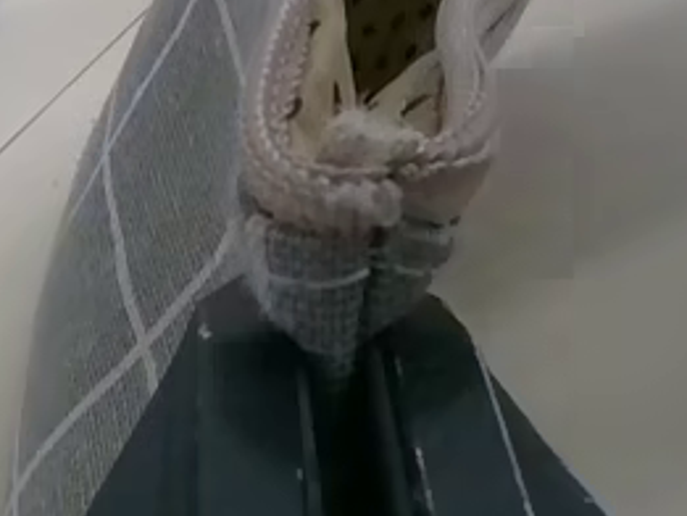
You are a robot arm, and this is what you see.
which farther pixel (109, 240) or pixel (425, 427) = Pixel (109, 240).
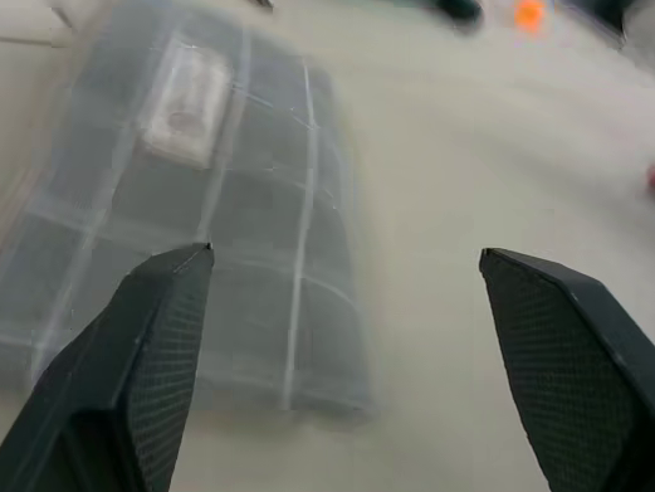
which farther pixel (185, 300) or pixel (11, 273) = Pixel (11, 273).
